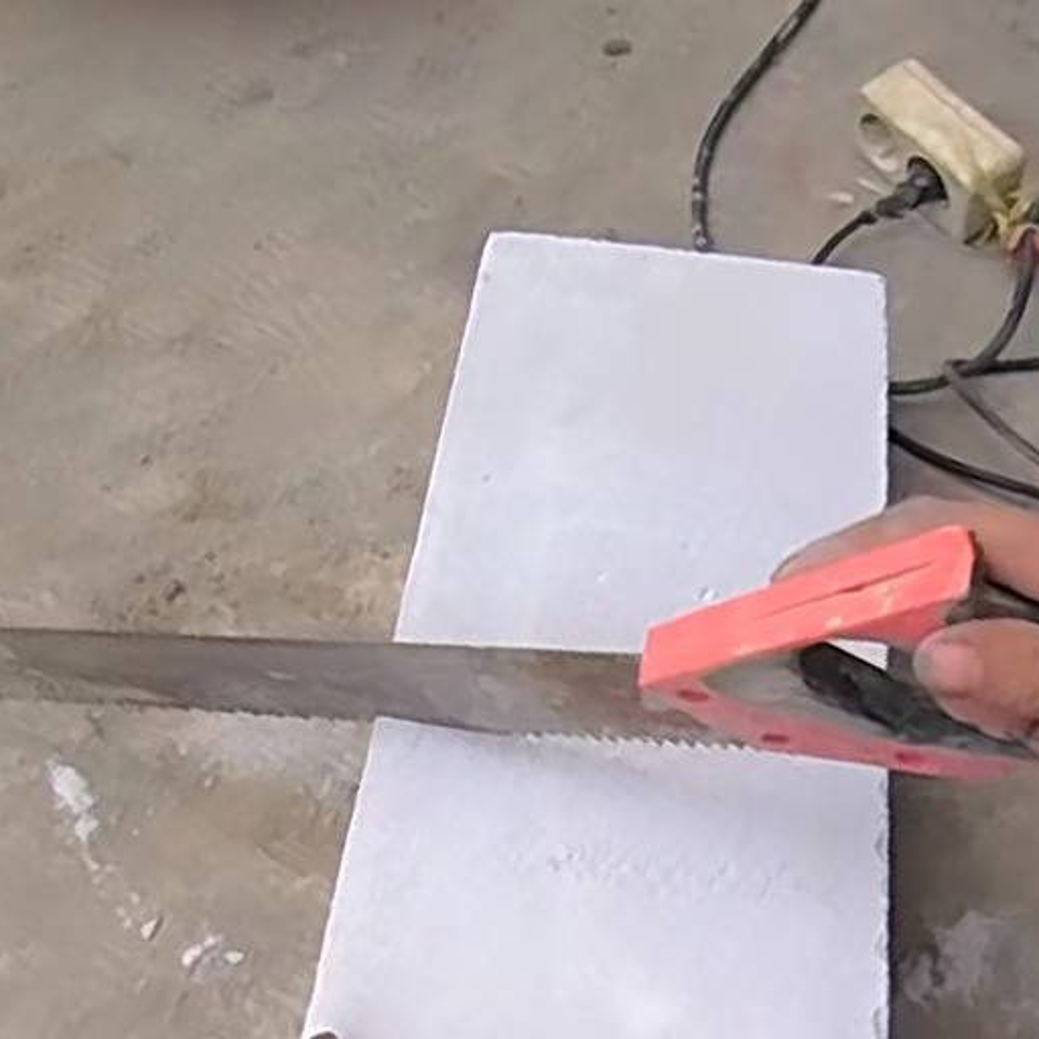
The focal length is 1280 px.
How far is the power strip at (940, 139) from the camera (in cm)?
76.2
